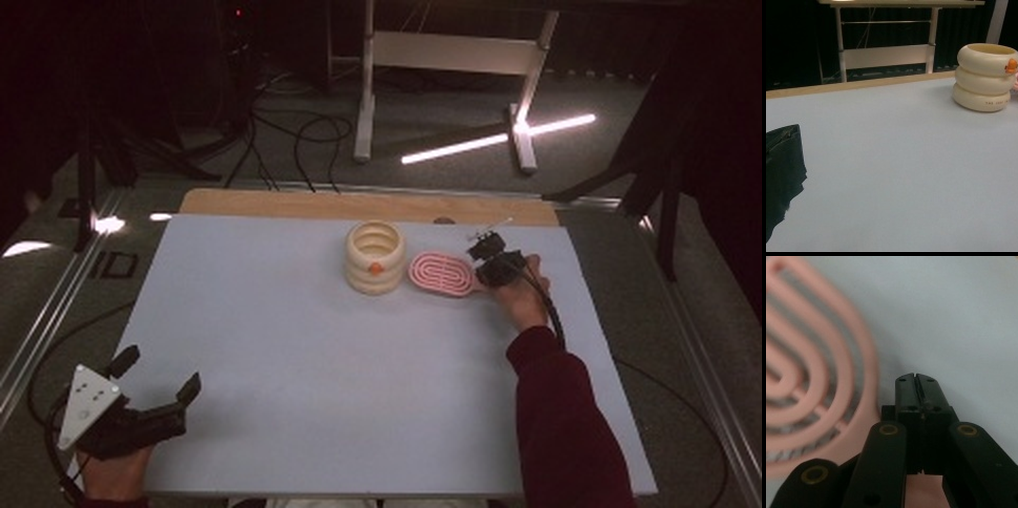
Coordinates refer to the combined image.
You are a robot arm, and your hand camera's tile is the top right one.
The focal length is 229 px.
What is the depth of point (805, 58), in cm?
165.8
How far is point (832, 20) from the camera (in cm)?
172.0
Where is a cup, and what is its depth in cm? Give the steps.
Position in the image: (988, 77)
Edges: (955, 73), (1015, 82)
Span in the image = √((1015 - 955)² + (82 - 73)²) = 61 px
Physical span ≈ 9.9 cm
Distance from the camera = focal length × physical span / span in the image = 229 × 9.9 / 61 = 37.2 cm
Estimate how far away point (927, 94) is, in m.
0.460
